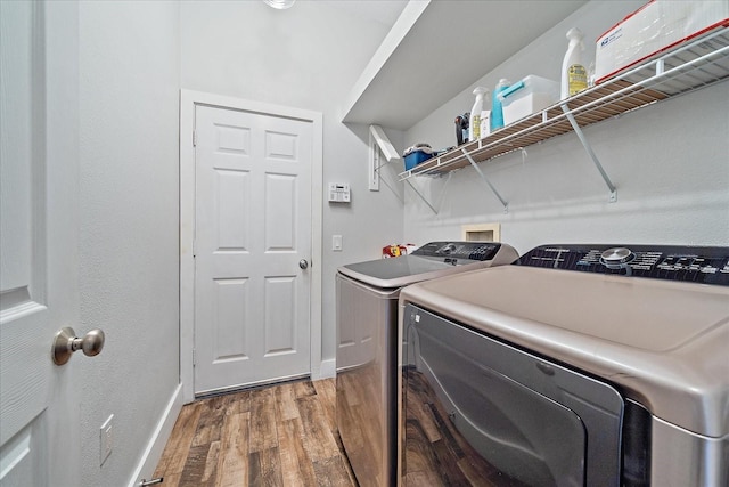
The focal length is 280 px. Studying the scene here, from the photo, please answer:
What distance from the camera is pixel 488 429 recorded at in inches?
23.5

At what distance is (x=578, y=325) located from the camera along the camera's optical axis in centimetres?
50

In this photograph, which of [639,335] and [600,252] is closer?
[639,335]

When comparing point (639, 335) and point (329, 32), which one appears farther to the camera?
point (329, 32)

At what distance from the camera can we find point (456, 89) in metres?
1.84

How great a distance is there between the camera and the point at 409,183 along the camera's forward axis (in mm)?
2395

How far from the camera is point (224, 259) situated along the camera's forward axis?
82.3 inches

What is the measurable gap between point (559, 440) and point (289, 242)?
80.4 inches

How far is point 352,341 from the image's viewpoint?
1313 millimetres

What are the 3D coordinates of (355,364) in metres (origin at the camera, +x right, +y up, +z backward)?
(-0.04, -0.53, -1.26)

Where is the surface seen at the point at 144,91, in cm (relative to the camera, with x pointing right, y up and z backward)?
(-107, 74, -138)

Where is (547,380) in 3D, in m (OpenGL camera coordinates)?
(0.31, -0.23, -0.48)

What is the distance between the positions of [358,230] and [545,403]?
6.72 feet

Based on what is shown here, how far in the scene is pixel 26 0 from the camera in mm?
460

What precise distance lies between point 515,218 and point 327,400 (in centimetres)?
169

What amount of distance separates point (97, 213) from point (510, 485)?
137cm

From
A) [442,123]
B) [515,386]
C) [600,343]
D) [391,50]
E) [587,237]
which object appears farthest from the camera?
[442,123]

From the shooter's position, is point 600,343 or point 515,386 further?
point 515,386

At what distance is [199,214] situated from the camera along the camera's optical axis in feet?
6.65

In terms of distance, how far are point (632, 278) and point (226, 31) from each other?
8.93ft

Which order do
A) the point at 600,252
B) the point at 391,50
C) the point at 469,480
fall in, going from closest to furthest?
the point at 469,480 → the point at 600,252 → the point at 391,50

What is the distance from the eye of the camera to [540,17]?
124cm

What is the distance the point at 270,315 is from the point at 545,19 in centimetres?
236
